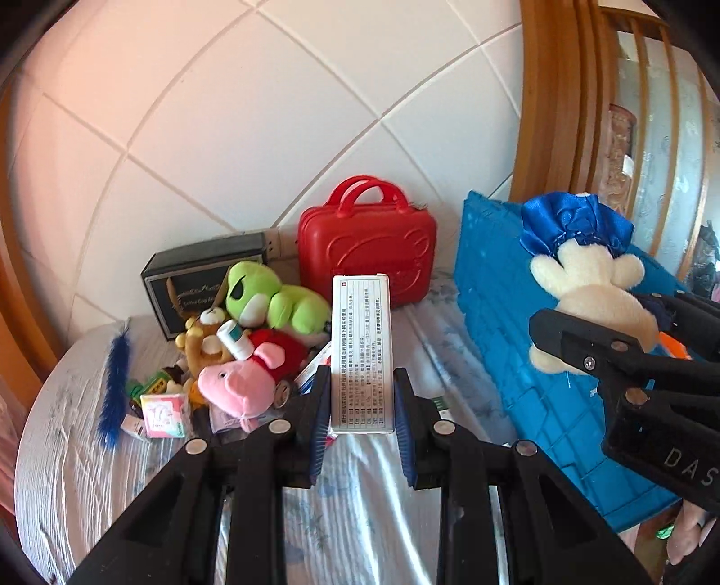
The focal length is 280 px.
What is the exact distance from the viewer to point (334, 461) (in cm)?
35.6

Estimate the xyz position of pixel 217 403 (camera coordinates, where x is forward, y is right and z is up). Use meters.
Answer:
(0.348, -0.206, -0.145)

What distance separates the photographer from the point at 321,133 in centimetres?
52.8

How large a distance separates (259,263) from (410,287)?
13.20 inches

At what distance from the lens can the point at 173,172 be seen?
45.2 centimetres

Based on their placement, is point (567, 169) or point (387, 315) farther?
point (567, 169)

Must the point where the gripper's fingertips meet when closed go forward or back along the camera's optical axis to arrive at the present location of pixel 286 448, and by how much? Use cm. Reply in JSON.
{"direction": "back", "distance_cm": 5.8}

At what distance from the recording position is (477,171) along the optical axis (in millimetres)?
706

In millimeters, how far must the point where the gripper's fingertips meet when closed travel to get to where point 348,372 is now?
22

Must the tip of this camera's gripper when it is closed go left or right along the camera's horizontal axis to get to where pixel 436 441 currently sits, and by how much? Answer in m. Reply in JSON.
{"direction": "right", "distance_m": 0.024}

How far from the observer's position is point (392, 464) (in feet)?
1.157

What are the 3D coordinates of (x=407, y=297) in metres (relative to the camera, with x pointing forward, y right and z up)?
(0.641, 0.115, 0.018)

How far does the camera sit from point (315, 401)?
9.2 cm

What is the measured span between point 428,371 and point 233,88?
0.701 metres

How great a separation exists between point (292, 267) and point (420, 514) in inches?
23.41

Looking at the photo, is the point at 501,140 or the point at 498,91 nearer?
the point at 498,91

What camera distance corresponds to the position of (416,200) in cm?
70.3

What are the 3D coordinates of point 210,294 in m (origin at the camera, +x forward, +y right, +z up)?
(0.511, -0.302, 0.020)

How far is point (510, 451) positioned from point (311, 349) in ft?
1.440

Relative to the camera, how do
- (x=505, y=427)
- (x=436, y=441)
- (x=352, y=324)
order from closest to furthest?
(x=436, y=441)
(x=352, y=324)
(x=505, y=427)

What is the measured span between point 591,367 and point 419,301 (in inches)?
24.58

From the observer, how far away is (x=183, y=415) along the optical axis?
0.340 meters

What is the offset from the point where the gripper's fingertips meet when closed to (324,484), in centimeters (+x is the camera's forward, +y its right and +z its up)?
(19.4, -4.7, -21.5)

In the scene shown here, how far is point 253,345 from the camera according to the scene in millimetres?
416

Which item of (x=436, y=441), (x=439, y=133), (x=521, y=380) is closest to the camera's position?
(x=436, y=441)

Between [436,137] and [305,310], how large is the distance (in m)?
0.560
